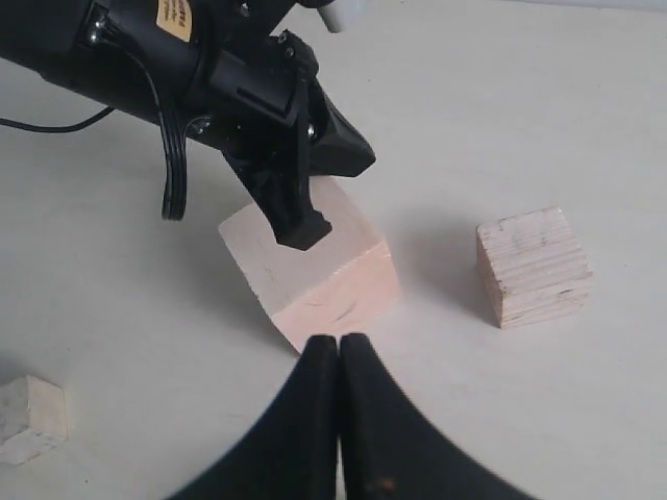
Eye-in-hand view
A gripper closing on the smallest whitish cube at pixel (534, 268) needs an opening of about 5.9 centimetres.
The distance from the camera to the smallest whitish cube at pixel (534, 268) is 29.5 centimetres.
